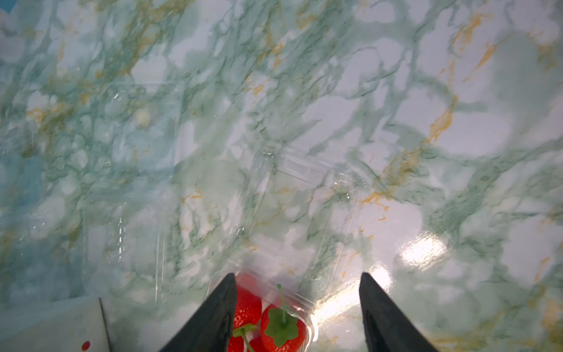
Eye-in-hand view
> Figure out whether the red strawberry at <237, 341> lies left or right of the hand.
left
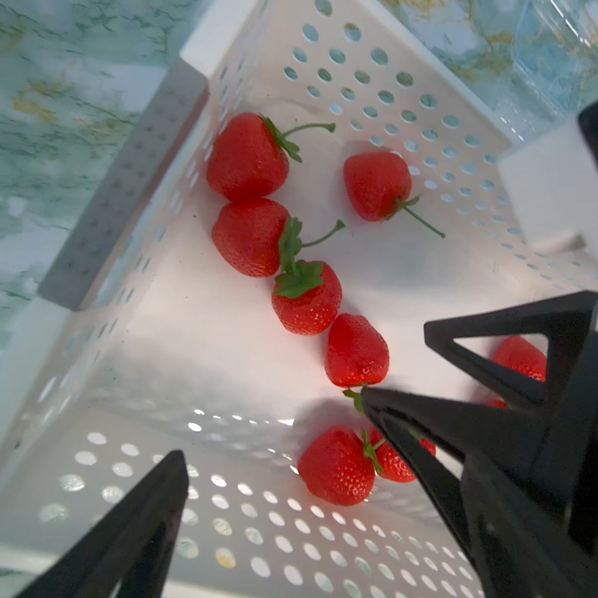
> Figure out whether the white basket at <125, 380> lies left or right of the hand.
left
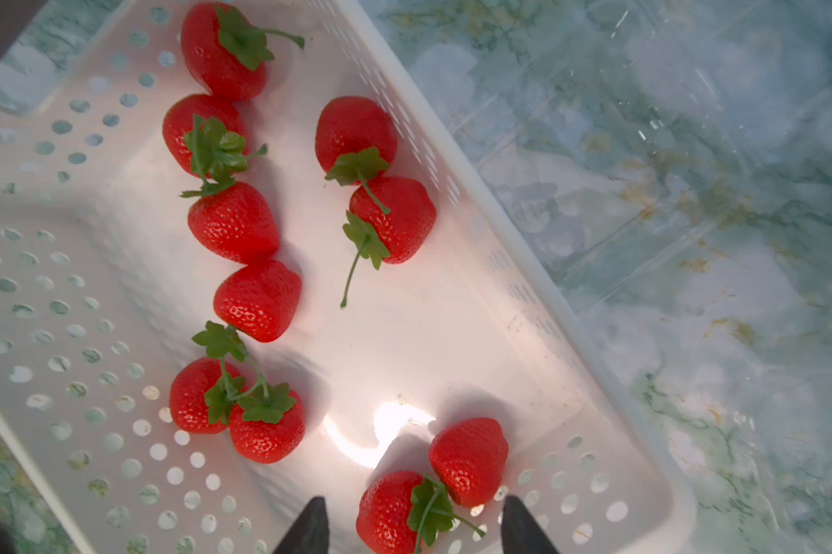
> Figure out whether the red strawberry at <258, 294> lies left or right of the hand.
left
